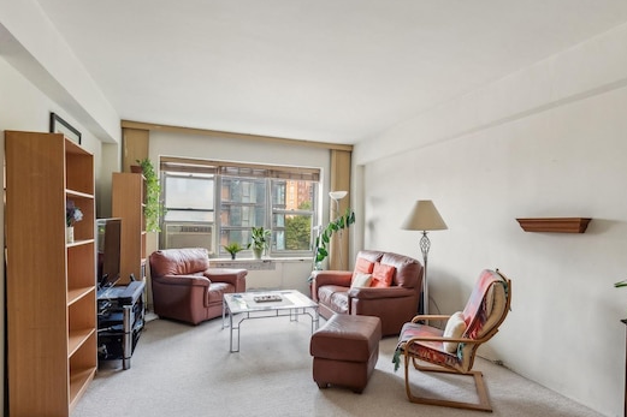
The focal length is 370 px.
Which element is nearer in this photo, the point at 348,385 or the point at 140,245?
the point at 348,385

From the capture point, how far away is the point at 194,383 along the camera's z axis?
2962 mm

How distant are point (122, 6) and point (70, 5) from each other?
318mm

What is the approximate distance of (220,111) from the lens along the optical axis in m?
4.69

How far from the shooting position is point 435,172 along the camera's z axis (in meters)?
4.42

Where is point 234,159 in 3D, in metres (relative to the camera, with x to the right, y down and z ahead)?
(-1.26, -0.78, 6.01)

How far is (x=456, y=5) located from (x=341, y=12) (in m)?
0.71

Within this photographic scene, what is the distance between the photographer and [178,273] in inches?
196

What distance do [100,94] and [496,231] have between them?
4342 millimetres

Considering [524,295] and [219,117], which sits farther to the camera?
[219,117]

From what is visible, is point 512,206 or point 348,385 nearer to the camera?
point 348,385

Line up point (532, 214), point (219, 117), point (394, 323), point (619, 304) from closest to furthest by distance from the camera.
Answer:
point (619, 304) < point (532, 214) < point (394, 323) < point (219, 117)

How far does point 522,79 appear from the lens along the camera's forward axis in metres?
3.06

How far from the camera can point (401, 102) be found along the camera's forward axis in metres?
4.11

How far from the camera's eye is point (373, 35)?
2.65 metres

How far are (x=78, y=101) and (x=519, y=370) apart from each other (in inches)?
179

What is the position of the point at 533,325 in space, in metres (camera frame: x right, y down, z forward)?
(1.90, 1.00, 3.01)

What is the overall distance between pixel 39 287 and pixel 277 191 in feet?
14.0

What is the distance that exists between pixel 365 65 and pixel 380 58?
177 mm

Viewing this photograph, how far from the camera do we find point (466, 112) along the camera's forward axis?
3730mm

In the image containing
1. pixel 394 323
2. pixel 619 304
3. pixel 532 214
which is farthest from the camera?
pixel 394 323

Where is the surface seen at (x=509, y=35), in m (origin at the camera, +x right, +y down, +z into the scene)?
(1.39, -1.22, 2.56)

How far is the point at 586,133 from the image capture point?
266cm
